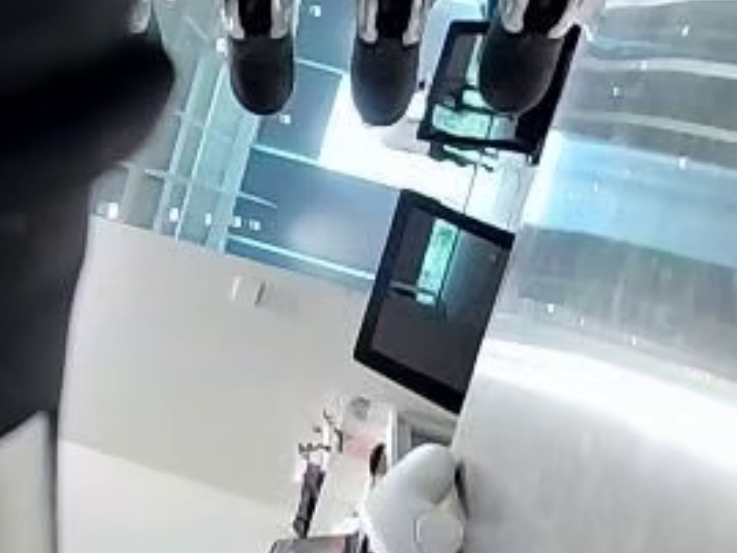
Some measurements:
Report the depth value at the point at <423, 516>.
56.4 cm.
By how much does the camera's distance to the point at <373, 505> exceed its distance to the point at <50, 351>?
52.1 cm more distance.
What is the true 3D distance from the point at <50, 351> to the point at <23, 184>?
Around 1.7 cm.
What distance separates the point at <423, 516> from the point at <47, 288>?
Around 53.1 cm.
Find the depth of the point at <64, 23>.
Approximately 5.1 cm.
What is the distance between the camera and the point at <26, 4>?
It's roughly 4.8 cm from the lens.
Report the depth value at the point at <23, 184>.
I'd estimate 5.4 cm.
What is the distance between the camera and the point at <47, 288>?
Somewhere near 6.1 cm.
